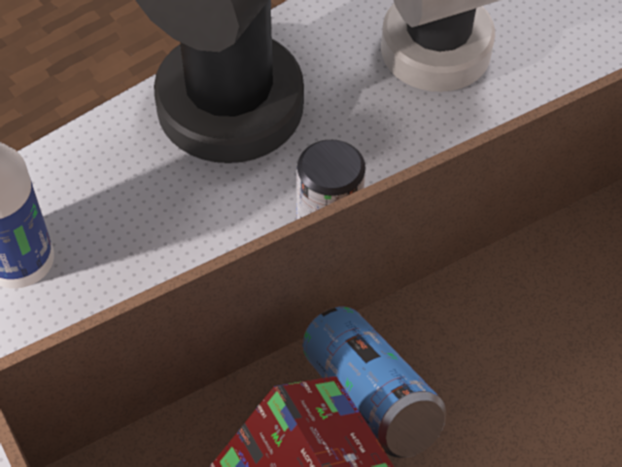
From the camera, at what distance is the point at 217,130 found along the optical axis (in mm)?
1058

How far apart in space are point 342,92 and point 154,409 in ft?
1.188

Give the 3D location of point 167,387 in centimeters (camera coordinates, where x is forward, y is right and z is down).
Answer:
(92.6, -11.1, 11.9)

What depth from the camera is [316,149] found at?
92.5 centimetres

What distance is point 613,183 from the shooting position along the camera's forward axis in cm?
107.1

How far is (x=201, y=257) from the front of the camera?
102.8 centimetres

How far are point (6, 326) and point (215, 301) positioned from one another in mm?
228

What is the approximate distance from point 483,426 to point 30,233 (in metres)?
0.393

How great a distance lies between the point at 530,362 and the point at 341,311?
0.580 feet

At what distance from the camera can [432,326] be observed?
0.991 m

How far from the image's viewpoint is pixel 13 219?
93.0 centimetres

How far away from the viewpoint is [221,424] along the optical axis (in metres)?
0.942

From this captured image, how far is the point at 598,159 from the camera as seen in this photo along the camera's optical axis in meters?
1.013

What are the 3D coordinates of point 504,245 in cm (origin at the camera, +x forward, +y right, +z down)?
(103.4, 16.8, 1.1)

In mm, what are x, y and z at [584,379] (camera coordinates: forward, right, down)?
(966, 221, 118)

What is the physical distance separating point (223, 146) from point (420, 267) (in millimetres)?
208

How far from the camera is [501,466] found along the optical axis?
36.44 inches

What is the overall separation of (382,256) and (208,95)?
0.743 ft
